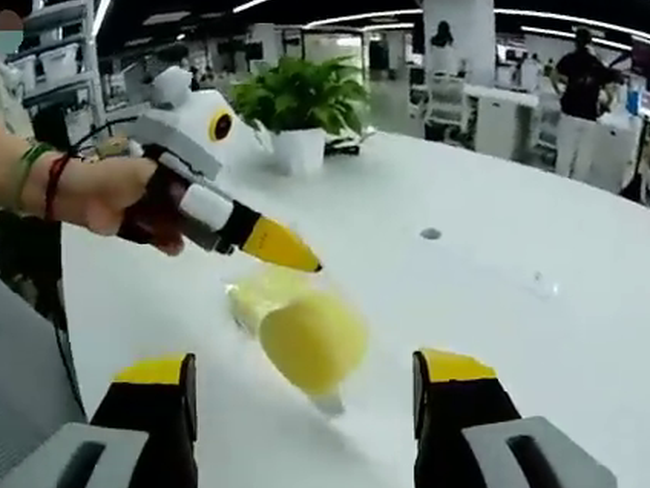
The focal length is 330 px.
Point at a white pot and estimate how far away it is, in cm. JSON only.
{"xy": [299, 149], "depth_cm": 84.2}
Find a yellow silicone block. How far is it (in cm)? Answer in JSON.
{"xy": [313, 338], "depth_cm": 20.8}
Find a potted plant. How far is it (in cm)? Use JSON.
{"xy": [304, 100], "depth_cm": 76.3}
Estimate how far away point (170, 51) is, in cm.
523.5
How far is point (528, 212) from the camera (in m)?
0.595
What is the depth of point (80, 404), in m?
0.278
